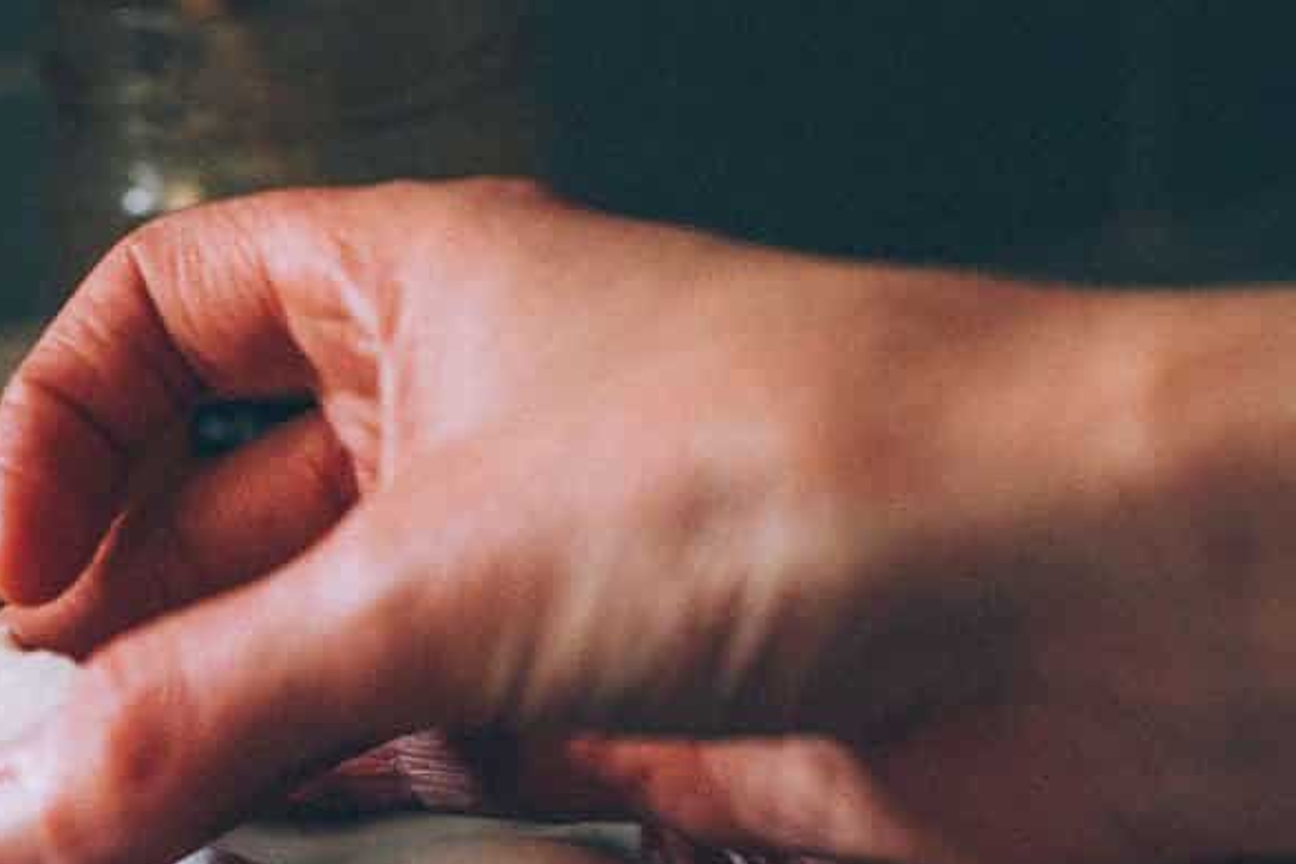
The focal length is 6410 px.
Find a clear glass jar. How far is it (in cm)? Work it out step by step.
Pixel: (288, 65)
Endpoints: (56, 118), (514, 5)
Span in pixels = √((514 - 56)² + (118 - 5)²) = 472 px
Actual span ≈ 6.2 cm
Distance = focal length × actual span / span in pixels = 6410 × 6.2 / 472 = 84.2 cm
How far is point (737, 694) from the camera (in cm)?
63.0
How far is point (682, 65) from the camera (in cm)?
101.2
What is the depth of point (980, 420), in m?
0.622
